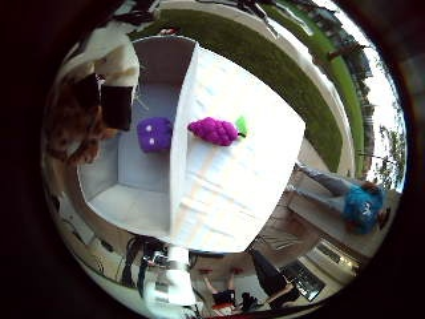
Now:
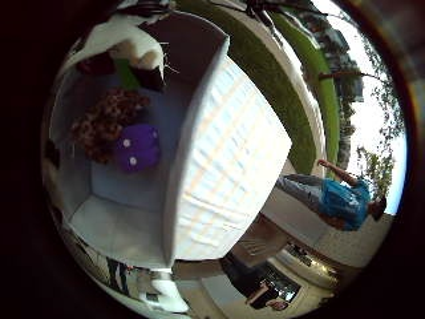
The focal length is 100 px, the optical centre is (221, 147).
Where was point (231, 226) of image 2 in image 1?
[249, 215]
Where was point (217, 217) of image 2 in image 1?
[232, 204]
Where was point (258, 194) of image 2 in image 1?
[275, 180]
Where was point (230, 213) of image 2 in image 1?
[246, 199]
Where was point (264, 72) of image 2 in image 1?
[270, 63]
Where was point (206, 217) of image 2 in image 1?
[221, 203]
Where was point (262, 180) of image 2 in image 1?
[277, 164]
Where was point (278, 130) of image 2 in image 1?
[286, 112]
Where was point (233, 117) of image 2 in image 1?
[233, 105]
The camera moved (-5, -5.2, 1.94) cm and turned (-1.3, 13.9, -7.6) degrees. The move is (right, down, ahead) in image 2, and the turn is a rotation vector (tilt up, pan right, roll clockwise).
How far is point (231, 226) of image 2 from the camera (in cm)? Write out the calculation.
Same point in image 1: (249, 215)
Lens distortion: too large to triangulate
Estimated depth: about 33.1 cm
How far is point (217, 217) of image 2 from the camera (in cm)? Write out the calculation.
Same point in image 1: (232, 204)
Lens distortion: too large to triangulate
Estimated depth: about 29.3 cm
